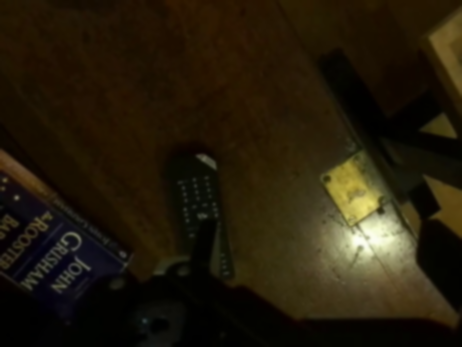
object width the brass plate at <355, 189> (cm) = 6.6
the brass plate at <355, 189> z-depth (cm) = 47.3
